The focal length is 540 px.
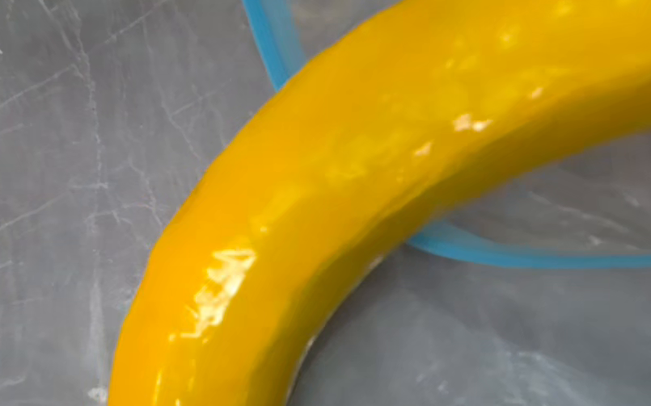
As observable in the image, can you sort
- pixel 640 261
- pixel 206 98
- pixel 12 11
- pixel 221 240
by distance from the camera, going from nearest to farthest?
pixel 221 240
pixel 640 261
pixel 206 98
pixel 12 11

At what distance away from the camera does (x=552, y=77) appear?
0.344ft

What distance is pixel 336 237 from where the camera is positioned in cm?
9.9

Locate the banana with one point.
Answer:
(395, 144)

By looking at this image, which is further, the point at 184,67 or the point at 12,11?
the point at 12,11

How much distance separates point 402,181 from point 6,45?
0.513 feet

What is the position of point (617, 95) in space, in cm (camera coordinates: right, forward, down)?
(4.9, 10.7, -1.7)

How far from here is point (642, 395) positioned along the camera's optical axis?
0.375 ft

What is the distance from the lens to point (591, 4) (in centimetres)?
10.3

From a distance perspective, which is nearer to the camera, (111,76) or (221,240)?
(221,240)

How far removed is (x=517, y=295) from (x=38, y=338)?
0.382ft

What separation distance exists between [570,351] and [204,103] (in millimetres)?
109

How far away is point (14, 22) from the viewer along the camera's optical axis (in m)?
0.185

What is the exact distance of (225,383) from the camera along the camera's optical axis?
95 millimetres

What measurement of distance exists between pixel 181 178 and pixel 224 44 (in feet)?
0.144

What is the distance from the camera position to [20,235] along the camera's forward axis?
0.476 ft

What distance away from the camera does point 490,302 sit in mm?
125

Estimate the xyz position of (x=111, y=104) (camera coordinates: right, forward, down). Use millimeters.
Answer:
(-67, 162, -28)
